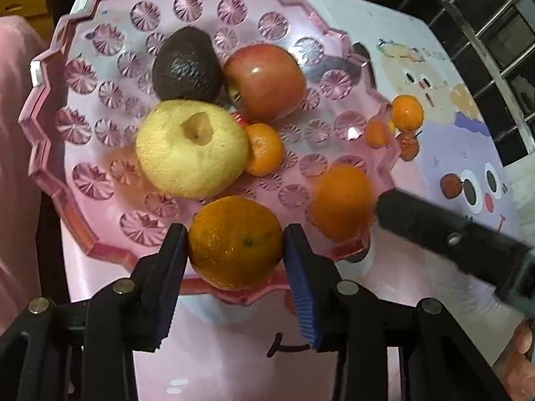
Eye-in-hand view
In reality, the larger of the orange at (234, 234) and the red apple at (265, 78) is the red apple.
Considering only the image's vertical axis, the way the red apple lies from the orange at (234, 234) is up.
For the red apple to get to the pink plastic fruit bowl at (92, 95), it must be dragged across the image to the left.
Which way the pink plastic fruit bowl at (92, 95) moves to reach the avocado, left or right in the image: right.
Relative to the pink plastic fruit bowl at (92, 95), the orange at (234, 234) is on the right in the image.
Along the image's vertical axis, the pink plastic fruit bowl at (92, 95) is displaced from the orange at (234, 234) in this direction: up.
The depth of the avocado relative to the orange at (234, 234), from the camera's perspective: farther.
